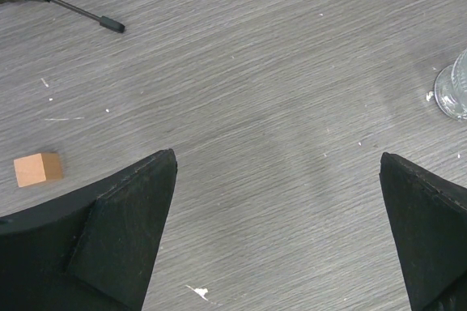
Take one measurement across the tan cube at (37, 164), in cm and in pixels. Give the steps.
Actual size ≈ 2.5 cm
Edge pixels: (35, 154), (41, 182)
Apparent size = √((41 - 35)² + (182 - 154)²) = 29 px
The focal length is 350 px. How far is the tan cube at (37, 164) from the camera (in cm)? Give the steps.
Distance from the camera = focal length · actual size / apparent size = 350 · 2.5 / 29 = 30.2 cm
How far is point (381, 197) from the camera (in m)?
0.324
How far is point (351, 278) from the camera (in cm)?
31.5
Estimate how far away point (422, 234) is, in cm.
10.5
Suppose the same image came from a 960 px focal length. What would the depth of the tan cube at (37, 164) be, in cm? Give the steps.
Distance from the camera = focal length · actual size / apparent size = 960 · 2.5 / 29 = 82.8 cm
